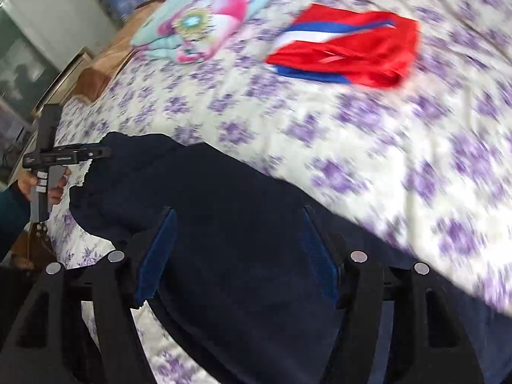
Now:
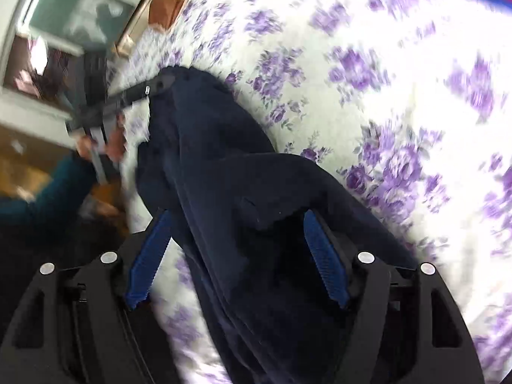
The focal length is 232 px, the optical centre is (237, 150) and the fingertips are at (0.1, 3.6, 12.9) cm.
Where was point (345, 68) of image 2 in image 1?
[228, 133]
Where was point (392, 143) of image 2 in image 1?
[255, 167]
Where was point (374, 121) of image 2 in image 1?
[244, 159]
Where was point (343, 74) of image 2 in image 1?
[226, 137]
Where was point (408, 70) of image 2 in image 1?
[265, 129]
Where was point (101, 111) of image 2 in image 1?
[55, 158]
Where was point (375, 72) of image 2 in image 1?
[246, 133]
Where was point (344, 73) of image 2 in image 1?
[227, 136]
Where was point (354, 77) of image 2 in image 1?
[233, 138]
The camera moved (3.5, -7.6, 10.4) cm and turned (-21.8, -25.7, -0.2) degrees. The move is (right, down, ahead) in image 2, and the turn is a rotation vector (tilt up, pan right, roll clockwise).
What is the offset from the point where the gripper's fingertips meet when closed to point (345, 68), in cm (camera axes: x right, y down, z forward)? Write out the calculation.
In image 1: (228, 133)
Lens distortion: too large to triangulate
Depth: about 18.4 cm
Right of the camera: about 9.8 cm
Down from the camera: about -7.5 cm
Offset = (right, down, depth) - fingertips = (9.8, -7.5, 18.4) - (0.1, 3.6, 12.9) = (9.7, -11.1, 5.5) cm
Would closing now pinch that exact spot? no
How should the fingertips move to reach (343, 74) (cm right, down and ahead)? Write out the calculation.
In image 1: (226, 137)
Lens distortion: too large to triangulate
Depth: about 18.4 cm
Right of the camera: about 9.4 cm
Down from the camera: about -6.8 cm
Offset = (right, down, depth) - fingertips = (9.4, -6.8, 18.4) - (0.1, 3.6, 12.9) = (9.3, -10.4, 5.5) cm
Would closing now pinch that exact spot? no
